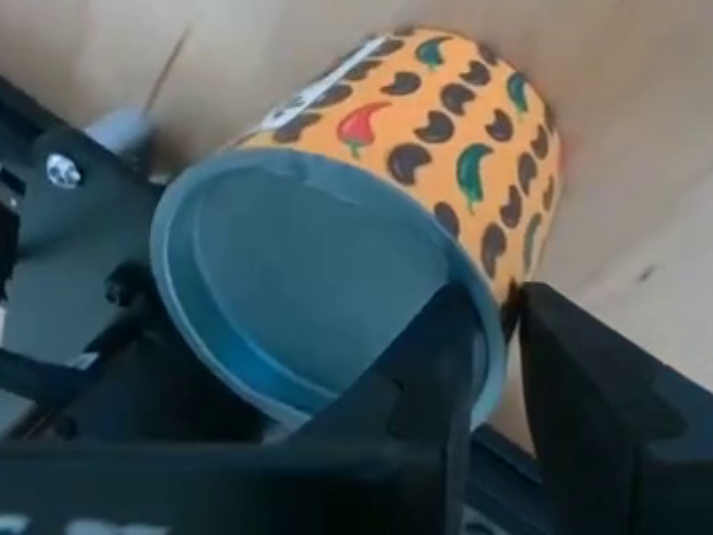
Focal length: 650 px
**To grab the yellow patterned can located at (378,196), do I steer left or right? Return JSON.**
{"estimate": "left"}

